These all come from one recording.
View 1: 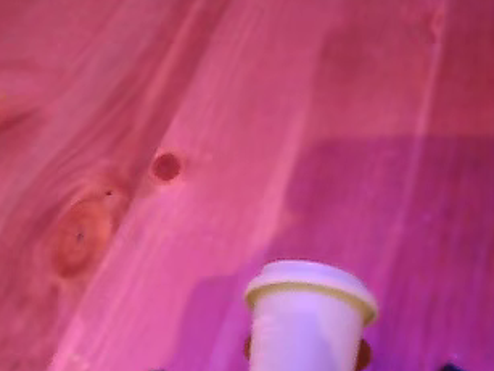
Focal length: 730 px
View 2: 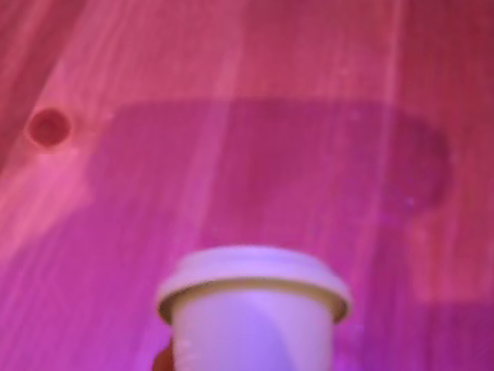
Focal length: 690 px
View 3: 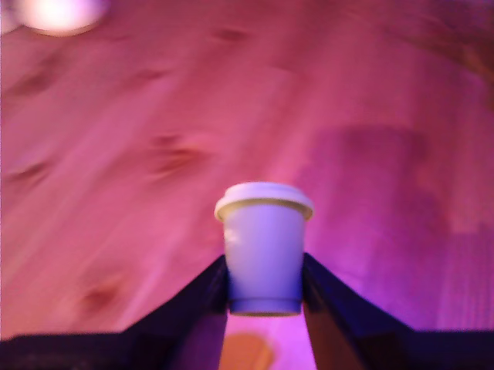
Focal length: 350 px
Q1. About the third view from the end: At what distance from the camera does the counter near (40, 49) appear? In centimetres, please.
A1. Roughly 32.4 centimetres.

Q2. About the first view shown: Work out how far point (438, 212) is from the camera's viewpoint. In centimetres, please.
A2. Its depth is about 24.3 centimetres.

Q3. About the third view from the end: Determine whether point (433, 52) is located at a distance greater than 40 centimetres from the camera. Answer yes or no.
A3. No.

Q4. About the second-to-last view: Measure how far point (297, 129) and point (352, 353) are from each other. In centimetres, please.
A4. Looks like 6.6 centimetres.

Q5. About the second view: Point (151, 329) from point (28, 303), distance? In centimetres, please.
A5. Around 2.8 centimetres, point to point.

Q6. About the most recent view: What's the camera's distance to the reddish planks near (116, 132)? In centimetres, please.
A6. The reddish planks near (116, 132) sits about 34.8 centimetres away.

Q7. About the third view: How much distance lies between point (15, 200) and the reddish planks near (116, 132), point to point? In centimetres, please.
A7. It's about 10.6 centimetres.

